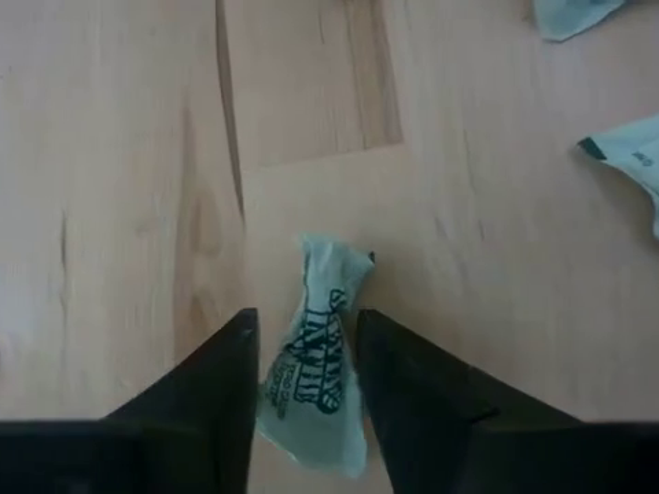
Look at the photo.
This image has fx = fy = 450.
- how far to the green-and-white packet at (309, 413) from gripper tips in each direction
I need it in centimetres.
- 0.1 cm to the left, 1.3 cm down, 1.6 cm back
